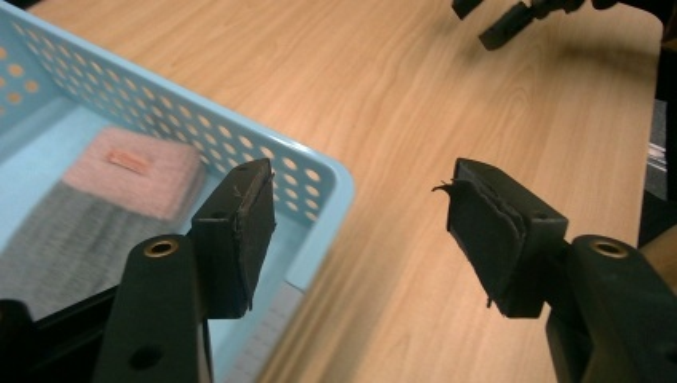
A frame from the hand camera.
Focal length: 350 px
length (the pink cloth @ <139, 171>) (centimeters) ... 7.8
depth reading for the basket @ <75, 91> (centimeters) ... 27.7
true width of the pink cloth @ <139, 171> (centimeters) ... 4.9
